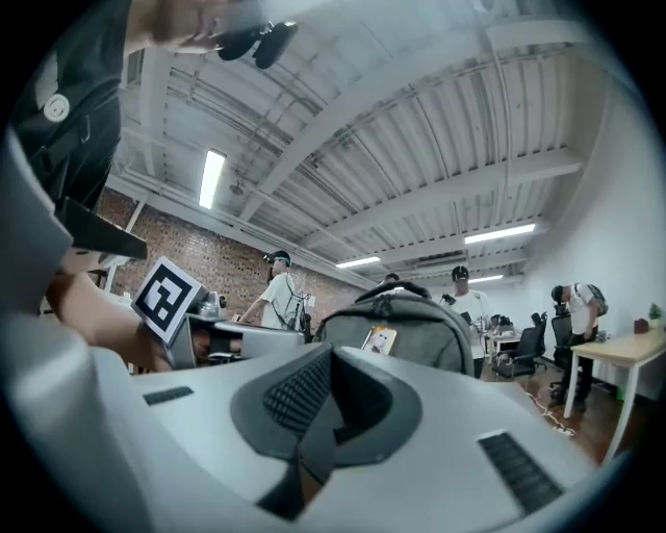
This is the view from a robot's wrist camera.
### depth of point x=209, y=180
In m, please. Reply in plain English.
Around 1.46 metres.

### Guess how far point x=245, y=245 is from the lens. In m, please. Reply in plain English.
It's 3.22 metres away.

### Could you work out the distance between point x=209, y=180 and point x=220, y=248? In m, please. Reply in plain English.
About 1.75 metres apart.

### Could you tell me how far apart point x=395, y=207 and point x=231, y=293 really are? In m, please. Reply in plain English.
I get 3.46 metres.

### From the viewpoint of this shot, is point x=231, y=293 under 6 metres away? True or false?
True.

### the depth at point x=370, y=280? In m, please. Reply in plain English.
5.24 metres, roughly.

### Which has the lower depth value, point x=220, y=289 or point x=395, y=207? Reply in plain English.
The closer one is point x=395, y=207.

